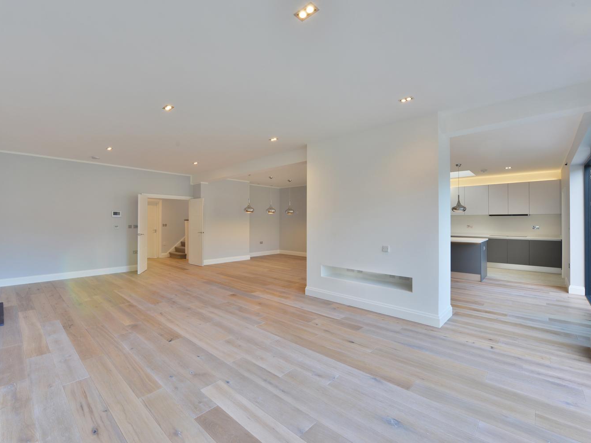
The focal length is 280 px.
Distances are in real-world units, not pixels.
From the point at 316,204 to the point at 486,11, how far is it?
131 inches

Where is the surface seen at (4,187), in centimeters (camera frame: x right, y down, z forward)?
(-585, -68, 531)

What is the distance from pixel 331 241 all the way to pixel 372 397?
9.06 ft

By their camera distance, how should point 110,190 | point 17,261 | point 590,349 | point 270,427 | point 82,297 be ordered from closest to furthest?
1. point 270,427
2. point 590,349
3. point 82,297
4. point 17,261
5. point 110,190

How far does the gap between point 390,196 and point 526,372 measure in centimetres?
237

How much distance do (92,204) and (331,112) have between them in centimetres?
610

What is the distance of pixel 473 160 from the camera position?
627 cm

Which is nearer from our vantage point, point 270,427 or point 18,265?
point 270,427

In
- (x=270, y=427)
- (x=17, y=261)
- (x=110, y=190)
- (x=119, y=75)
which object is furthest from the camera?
(x=110, y=190)

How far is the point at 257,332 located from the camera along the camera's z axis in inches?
131

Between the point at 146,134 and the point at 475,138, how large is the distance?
5293 millimetres

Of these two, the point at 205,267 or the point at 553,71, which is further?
the point at 205,267

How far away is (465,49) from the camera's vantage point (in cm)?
232

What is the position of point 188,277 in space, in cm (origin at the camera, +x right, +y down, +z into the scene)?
(-254, 132, 648)

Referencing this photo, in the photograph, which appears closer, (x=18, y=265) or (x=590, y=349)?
(x=590, y=349)

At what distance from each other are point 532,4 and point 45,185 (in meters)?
7.98

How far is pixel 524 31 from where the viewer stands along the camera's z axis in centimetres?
212

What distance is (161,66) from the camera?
246 centimetres

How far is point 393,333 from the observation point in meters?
3.42

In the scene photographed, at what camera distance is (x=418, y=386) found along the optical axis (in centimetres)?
233

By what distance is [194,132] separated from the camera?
4.34m

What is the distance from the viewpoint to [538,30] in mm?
2114

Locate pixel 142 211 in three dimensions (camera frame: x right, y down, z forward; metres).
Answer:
(-3.93, -0.27, 6.94)
